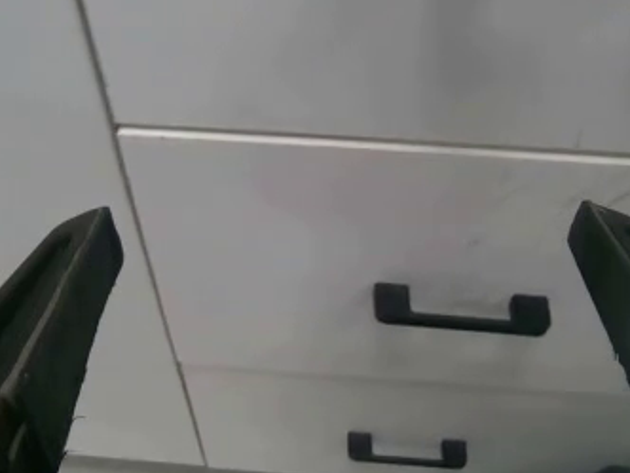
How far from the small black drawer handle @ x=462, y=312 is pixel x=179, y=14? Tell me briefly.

Around 24.0 cm, point to point.

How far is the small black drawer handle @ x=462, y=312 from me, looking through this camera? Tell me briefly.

38.4 cm.

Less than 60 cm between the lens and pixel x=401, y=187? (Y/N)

Y.

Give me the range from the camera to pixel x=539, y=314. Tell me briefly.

Estimated at 36.2 cm.

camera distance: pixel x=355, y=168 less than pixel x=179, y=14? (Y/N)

N.

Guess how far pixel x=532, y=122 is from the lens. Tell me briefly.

Roughly 28.0 cm from the viewpoint.

